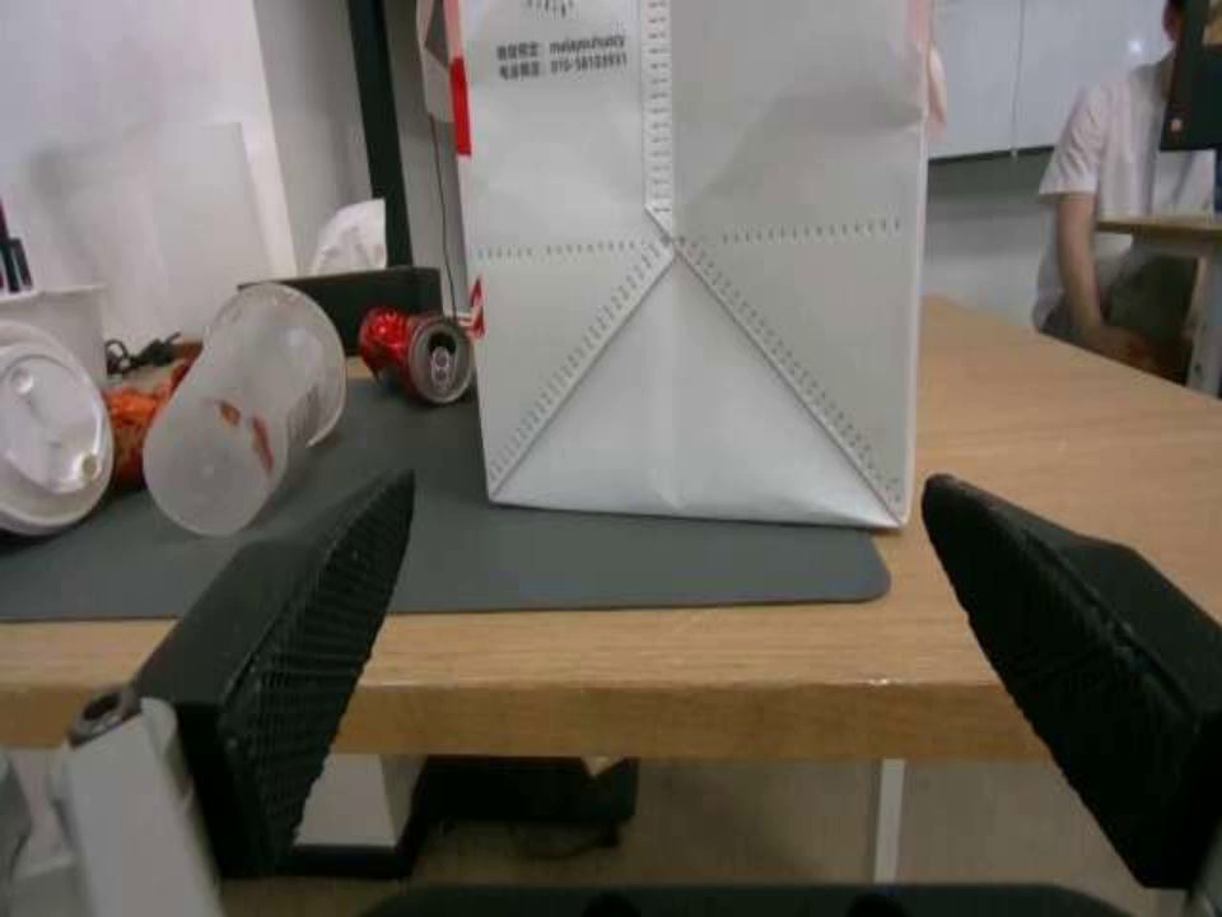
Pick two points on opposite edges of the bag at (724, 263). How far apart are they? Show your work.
True size ≈ 19.0 cm
Edge pixels: (467, 263), (919, 263)
Apparent size = 919 - 467 = 452 px
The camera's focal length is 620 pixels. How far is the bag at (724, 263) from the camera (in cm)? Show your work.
Distance = focal length * true size / apparent size = 620 * 19.0 / 452 = 26.1 cm
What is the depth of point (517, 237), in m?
0.28
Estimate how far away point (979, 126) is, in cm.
228.0
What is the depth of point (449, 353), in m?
0.51
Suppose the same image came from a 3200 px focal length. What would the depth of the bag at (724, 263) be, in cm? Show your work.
Distance = focal length * true size / apparent size = 3200 * 19.0 / 452 = 134.5 cm
